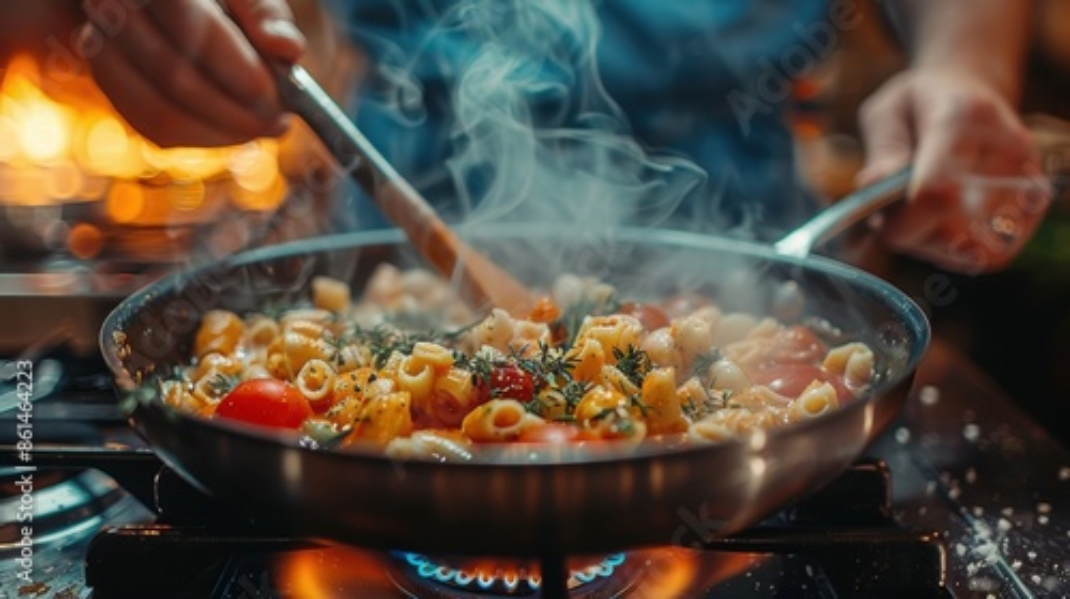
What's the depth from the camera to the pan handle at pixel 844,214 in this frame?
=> 65.9 cm
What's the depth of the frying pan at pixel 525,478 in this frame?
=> 45.7 cm
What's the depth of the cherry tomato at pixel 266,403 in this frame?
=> 55.1 cm
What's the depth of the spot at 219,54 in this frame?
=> 61.4 cm
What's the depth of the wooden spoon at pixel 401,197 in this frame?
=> 65.1 cm
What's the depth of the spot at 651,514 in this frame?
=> 46.8 cm
